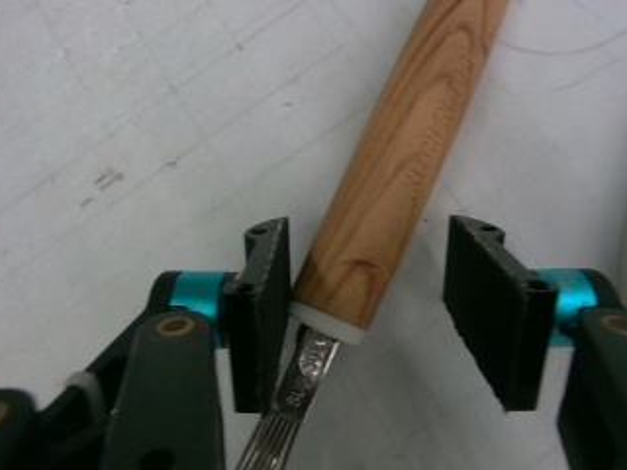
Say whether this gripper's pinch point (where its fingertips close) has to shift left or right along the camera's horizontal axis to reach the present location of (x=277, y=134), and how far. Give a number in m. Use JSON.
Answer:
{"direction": "left", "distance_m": 0.022}

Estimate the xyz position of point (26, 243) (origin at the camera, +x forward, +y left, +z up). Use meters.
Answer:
(0.130, 0.086, -0.003)

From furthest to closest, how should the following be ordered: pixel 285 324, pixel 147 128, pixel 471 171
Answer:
pixel 147 128 > pixel 471 171 > pixel 285 324

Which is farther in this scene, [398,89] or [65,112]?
[65,112]

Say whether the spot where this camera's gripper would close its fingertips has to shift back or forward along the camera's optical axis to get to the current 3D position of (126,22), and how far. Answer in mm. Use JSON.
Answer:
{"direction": "forward", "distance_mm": 22}

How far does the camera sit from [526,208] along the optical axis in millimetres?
103

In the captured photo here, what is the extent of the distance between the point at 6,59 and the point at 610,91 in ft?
0.590

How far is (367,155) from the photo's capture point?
94mm

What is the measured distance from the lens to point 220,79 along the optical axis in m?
0.125

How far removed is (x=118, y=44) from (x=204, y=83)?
0.034 meters

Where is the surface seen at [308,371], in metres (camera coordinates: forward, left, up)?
(0.083, 0.001, -0.027)

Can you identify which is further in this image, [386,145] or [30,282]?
[30,282]

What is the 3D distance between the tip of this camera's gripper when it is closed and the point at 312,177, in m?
0.025

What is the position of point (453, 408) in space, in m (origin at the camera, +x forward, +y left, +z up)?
(0.099, -0.033, -0.041)

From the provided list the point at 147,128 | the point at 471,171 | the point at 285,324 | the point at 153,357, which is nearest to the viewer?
the point at 153,357

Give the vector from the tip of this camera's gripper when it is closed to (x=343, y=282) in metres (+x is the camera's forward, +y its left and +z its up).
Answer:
(-0.023, 0.005, -0.004)

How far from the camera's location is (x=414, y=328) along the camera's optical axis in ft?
0.341

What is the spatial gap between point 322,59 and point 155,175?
0.058 metres

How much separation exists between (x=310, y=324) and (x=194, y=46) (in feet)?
0.304

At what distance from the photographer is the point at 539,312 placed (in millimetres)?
64

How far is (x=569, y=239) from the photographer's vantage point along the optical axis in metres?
0.100

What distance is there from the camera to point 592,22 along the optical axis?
106 mm

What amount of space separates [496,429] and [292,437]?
0.157ft

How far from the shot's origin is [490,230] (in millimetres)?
82

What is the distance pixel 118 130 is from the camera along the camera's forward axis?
129 mm

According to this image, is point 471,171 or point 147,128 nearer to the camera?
point 471,171

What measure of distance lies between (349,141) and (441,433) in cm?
7.6
